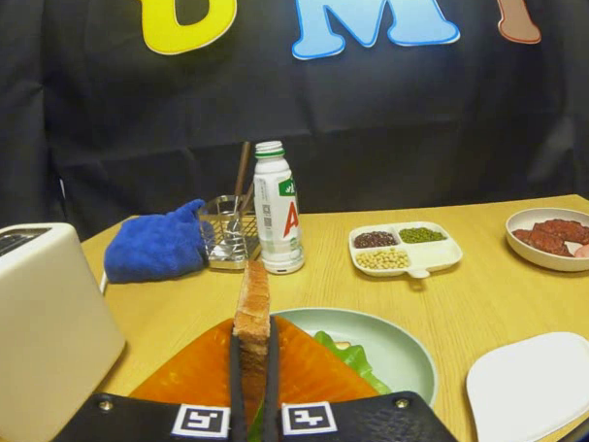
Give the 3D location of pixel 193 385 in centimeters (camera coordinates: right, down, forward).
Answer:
(-3.0, 6.1, 8.5)

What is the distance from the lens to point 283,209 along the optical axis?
0.416m

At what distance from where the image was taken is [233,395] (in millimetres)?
81

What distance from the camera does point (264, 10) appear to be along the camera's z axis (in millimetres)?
555

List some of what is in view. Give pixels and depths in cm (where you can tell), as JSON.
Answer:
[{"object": "cream toaster", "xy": [0, 329]}, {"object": "pale green plate", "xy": [403, 344], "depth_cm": 24.7}, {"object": "table", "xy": [480, 290], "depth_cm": 34.2}]

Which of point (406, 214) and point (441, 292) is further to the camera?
point (406, 214)

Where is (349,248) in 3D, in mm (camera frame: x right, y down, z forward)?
(86, 49, 485)

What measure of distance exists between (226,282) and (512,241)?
0.426 meters

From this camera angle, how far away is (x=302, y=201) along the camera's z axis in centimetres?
69.0

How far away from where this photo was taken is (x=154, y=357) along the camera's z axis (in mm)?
269

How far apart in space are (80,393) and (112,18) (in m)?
0.990

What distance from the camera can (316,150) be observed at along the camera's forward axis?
645 mm

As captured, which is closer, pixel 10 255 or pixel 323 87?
pixel 10 255

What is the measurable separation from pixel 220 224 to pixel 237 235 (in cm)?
3.0

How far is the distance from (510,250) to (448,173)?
0.860 feet

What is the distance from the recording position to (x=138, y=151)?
73.4 cm

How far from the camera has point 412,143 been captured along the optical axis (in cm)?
60.6

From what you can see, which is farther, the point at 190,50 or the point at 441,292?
the point at 190,50
